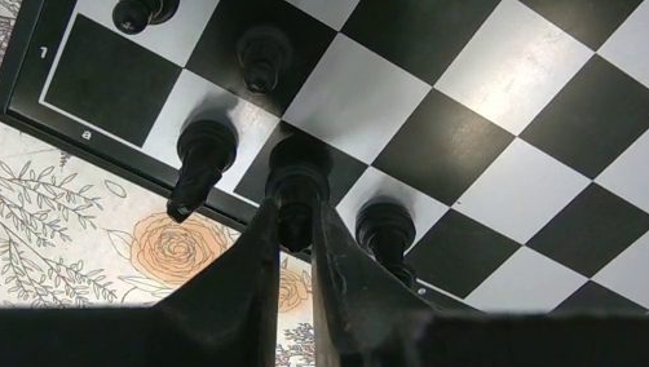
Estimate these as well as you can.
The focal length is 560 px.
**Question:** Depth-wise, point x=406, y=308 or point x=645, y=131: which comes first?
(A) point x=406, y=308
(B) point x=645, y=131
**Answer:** A

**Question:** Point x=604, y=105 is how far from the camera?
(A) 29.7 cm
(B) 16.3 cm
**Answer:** B

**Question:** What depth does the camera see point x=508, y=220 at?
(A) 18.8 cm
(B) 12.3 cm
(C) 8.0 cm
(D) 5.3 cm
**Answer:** A

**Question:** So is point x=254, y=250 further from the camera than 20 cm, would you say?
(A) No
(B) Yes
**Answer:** A

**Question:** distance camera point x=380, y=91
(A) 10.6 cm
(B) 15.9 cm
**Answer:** B

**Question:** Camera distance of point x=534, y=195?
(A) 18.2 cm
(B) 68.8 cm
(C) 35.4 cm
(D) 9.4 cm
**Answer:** A

